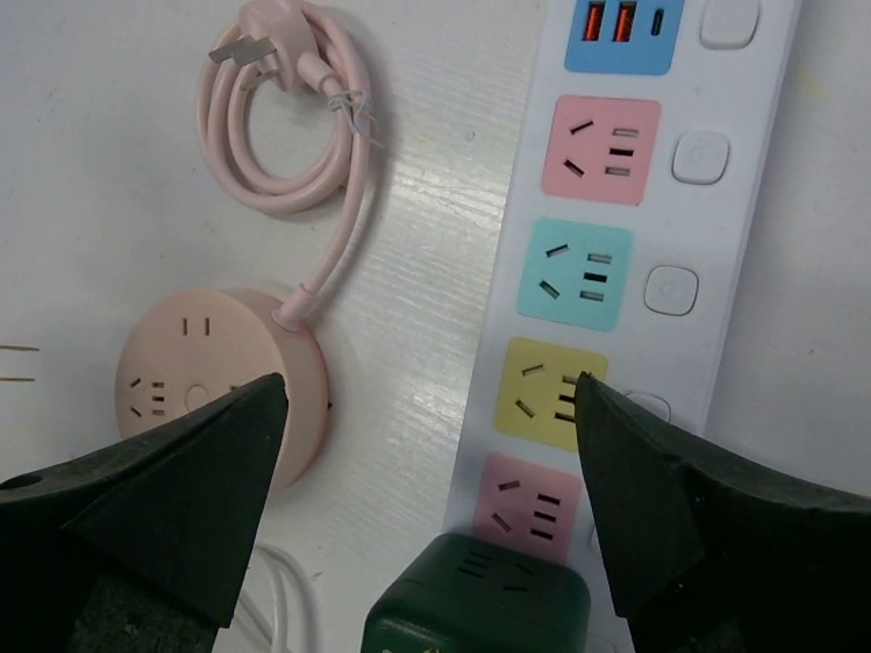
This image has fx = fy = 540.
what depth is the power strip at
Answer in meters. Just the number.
0.165
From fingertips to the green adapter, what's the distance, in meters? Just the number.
0.060
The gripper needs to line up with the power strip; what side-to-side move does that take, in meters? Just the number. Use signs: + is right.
+0.086
